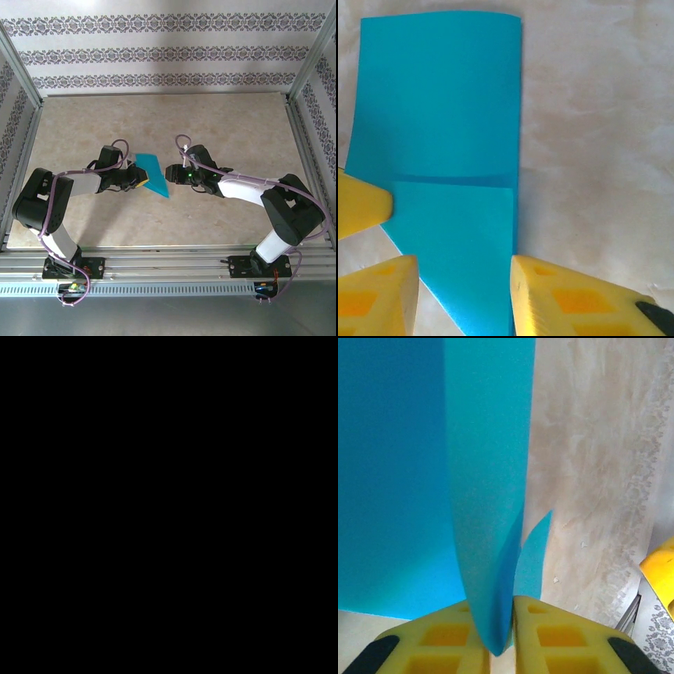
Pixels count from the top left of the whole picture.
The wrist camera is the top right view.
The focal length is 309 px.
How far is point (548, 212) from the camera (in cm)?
15.4
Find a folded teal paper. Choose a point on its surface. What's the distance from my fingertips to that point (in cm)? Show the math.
Where the fingertips would meet: pixel (465, 270), depth: about 9.3 cm
Folded teal paper: pixel (440, 105), depth: about 19.0 cm
Forward = object depth - fingertip depth = 19.0 - 9.3 = 9.7 cm
Right of the fingertips: about -1.4 cm
Down from the fingertips: about -6.6 cm
Total distance = sqrt(forward^2 + right^2 + down^2) = sqrt(9.7^2 + (-1.4)^2 + (-6.6)^2) = 11.8 cm
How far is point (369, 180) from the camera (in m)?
0.20
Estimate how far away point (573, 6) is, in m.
0.16
